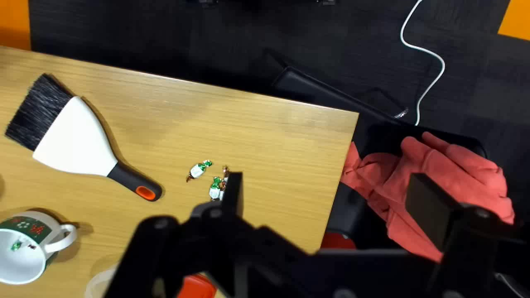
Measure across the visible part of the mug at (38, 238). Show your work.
Physical size ≈ 12.1 cm
Endpoints: (38, 211), (38, 277)
Size in the image = 277 − 211 = 66 px
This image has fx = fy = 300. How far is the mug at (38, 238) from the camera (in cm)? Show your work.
Depth = focal length × physical size ÷ size in the image = 300 × 12.1 ÷ 66 = 55.0 cm
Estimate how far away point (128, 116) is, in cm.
55.6
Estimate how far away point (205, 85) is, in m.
0.547
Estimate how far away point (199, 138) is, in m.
0.577
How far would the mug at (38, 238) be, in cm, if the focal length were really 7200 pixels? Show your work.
Depth = focal length × physical size ÷ size in the image = 7200 × 12.1 ÷ 66 = 1320.0 cm
